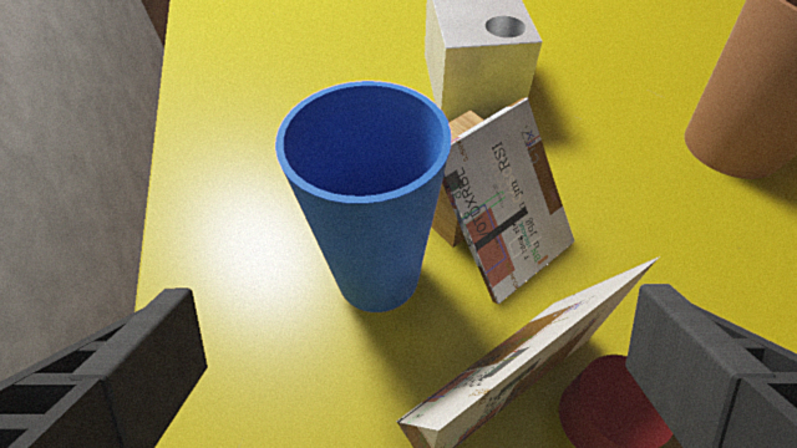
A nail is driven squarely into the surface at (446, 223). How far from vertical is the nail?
Roughly 90°.
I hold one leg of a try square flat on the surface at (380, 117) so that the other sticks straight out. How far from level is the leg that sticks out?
Roughly 6°.
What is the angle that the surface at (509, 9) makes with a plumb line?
Roughly 90°.
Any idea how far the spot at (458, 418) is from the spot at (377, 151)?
Roughly 5.1 in.
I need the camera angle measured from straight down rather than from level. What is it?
Roughly 36°.
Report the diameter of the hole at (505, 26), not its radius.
Roughly 1.1 in.
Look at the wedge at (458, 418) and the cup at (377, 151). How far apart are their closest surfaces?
Roughly 1.9 in.
